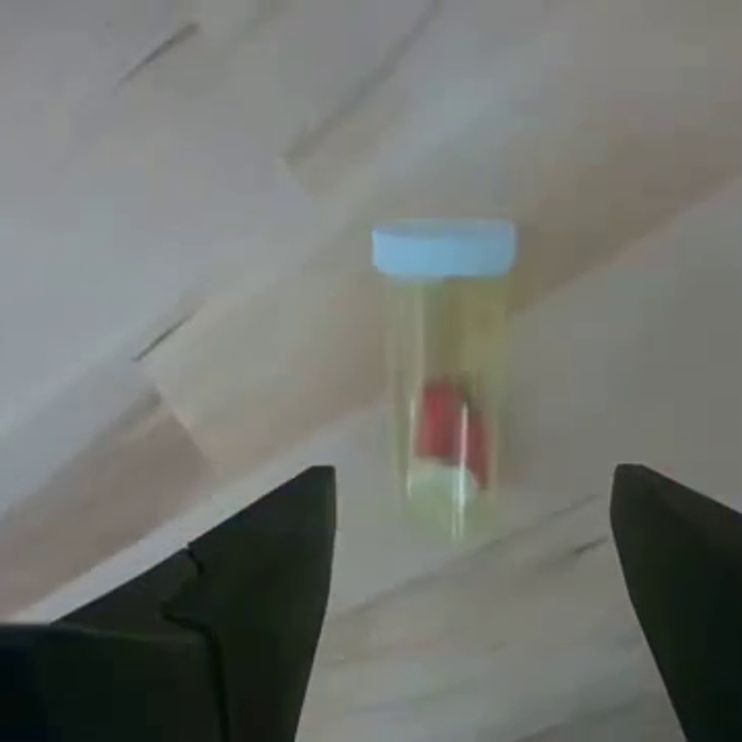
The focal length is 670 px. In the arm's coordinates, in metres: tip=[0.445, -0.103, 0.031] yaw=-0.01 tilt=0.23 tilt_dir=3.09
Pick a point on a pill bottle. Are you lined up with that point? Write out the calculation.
Pill bottle: pixel (448, 382)
Where the gripper would land: (502, 400)
Error right in the picture ≈ -0.012 m
Error up in the picture ≈ 0.003 m
Picture right, in the arm's axes = (cos(yaw), sin(yaw)) = (cos(-0.01), sin(-0.01)) = (1.000, -0.010)
Picture up, in the arm's axes = (-sin(yaw), cos(yaw)) = (0.010, 1.000)
Move = error right * picture right + error up * picture up = -0.012 * (1.000, -0.010) + 0.003 * (0.010, 1.000) = (-0.012, 0.003) m
Goal = tip + move = (0.445, -0.103) + (-0.012, 0.003) = (0.433, -0.100) m
Length of the move = sqrt((-0.012)^2 + 0.003^2) = 0.012 m
Lined up (within 0.02 m)? 0.012 < 0.02, so yes
